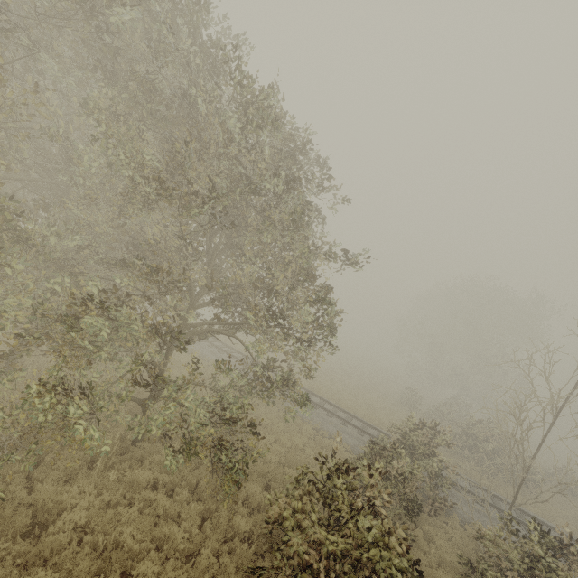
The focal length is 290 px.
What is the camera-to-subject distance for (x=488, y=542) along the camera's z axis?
822 centimetres

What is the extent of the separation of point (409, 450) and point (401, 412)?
562 inches

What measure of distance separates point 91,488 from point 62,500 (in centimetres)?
65

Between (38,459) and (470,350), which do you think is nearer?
(38,459)

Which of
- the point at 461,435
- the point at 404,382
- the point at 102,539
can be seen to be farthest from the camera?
the point at 404,382

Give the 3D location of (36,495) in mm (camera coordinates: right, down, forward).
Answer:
(-5841, 4775, 6688)

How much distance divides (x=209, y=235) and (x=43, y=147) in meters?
5.50

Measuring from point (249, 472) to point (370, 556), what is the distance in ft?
20.2

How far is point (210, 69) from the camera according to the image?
7.08m

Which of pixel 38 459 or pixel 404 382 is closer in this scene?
pixel 38 459

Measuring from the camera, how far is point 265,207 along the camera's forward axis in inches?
259

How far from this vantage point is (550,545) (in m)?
7.57

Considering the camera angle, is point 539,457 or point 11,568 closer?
point 11,568

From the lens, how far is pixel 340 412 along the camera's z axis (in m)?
18.9

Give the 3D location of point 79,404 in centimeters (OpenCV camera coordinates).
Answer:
(-416, 229, 575)

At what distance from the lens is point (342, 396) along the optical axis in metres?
23.9

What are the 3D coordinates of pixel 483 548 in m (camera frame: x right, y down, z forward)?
(7.41, 9.89, 11.01)

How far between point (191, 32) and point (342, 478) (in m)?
10.5

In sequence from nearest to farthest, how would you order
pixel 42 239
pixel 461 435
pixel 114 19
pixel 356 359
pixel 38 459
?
pixel 114 19 < pixel 42 239 < pixel 38 459 < pixel 461 435 < pixel 356 359

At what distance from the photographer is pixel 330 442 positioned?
1520 centimetres

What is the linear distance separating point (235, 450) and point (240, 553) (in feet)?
8.03

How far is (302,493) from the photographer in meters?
6.86
